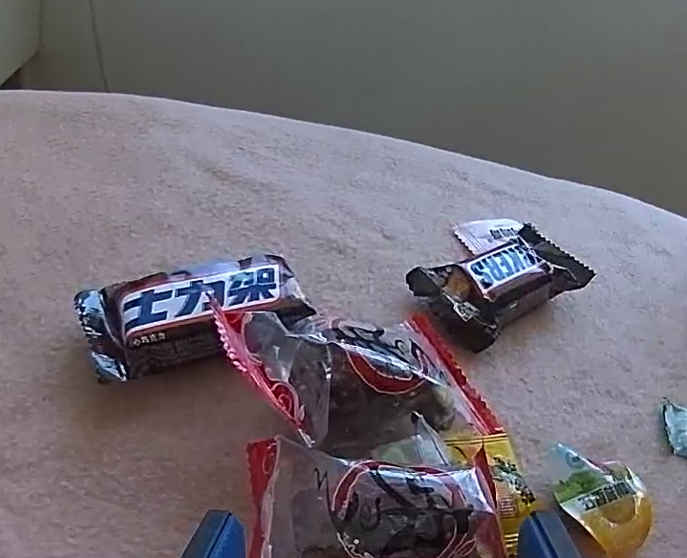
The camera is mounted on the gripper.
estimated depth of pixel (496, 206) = 29.6cm.
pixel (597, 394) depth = 21.2cm.
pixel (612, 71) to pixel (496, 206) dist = 52.5cm.
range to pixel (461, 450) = 16.9cm.
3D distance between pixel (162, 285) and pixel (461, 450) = 10.4cm.
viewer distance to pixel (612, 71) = 67.9cm.
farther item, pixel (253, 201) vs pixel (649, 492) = Pixel (253, 201).
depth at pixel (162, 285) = 17.6cm.
